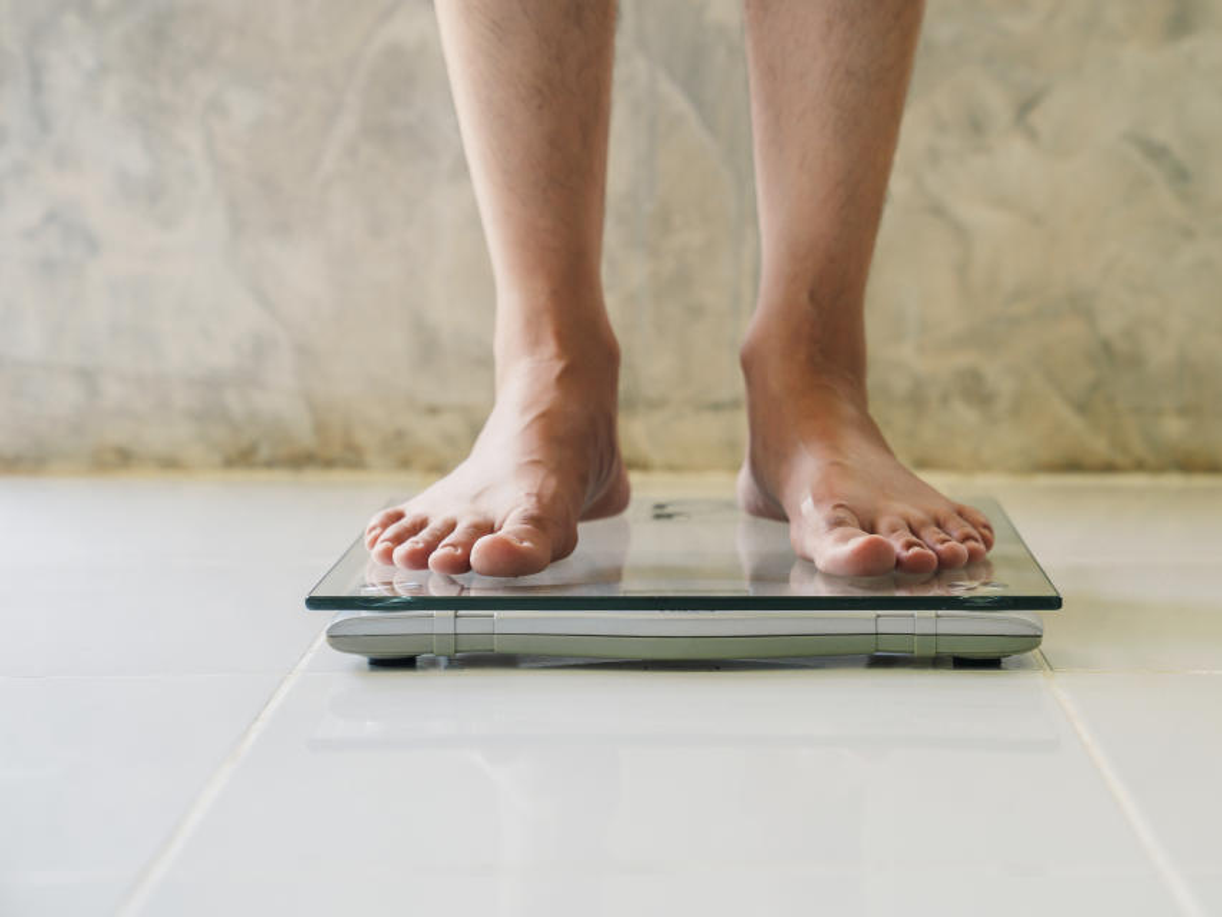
<question>How long is it, the bathroom scale seen at (689, 601)? No need to be exact.</question>
<answer>Roughly 31 centimetres.</answer>
